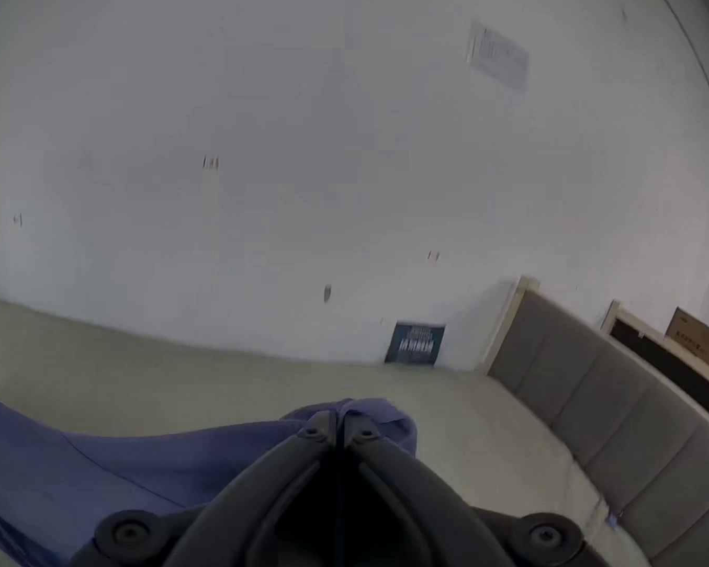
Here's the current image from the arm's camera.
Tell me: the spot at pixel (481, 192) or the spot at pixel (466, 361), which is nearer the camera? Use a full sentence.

For the spot at pixel (481, 192) versus the spot at pixel (466, 361), closer to the camera is the spot at pixel (481, 192).

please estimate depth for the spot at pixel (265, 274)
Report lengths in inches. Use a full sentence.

From where the picture was taken, the spot at pixel (265, 274) is about 28.0 inches away.

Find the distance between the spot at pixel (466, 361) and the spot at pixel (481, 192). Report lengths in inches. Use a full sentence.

The 3D distance between the spot at pixel (466, 361) and the spot at pixel (481, 192) comes to 22.0 inches.

